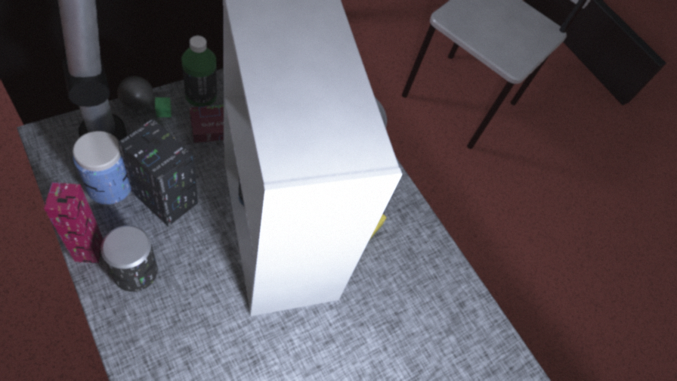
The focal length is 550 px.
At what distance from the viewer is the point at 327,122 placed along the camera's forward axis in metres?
0.657

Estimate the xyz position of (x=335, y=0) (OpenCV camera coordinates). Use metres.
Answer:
(-0.005, -0.264, 0.769)

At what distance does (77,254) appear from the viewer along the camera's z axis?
921 millimetres

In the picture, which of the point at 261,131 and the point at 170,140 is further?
the point at 170,140

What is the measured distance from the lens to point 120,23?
4.390 feet

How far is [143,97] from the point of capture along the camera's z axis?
1087 mm

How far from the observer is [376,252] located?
1.057 m

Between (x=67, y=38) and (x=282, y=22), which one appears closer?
(x=282, y=22)

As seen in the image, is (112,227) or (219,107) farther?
(219,107)

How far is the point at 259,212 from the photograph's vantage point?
81.4cm

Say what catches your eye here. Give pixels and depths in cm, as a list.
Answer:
- jar [101,167]: 91.2 cm
- can [130,258]: 85.4 cm
- cube [163,107]: 110.8 cm
- bottle [199,73]: 107.3 cm

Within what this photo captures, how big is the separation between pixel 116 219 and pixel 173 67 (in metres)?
0.681

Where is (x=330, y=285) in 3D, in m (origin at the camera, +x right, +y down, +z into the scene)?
(-0.013, 0.156, 0.914)

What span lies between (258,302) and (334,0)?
48.2cm

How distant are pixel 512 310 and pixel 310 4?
165.4 centimetres

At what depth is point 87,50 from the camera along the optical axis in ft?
2.806

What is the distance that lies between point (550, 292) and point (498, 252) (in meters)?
0.244

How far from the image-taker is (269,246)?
0.719 m
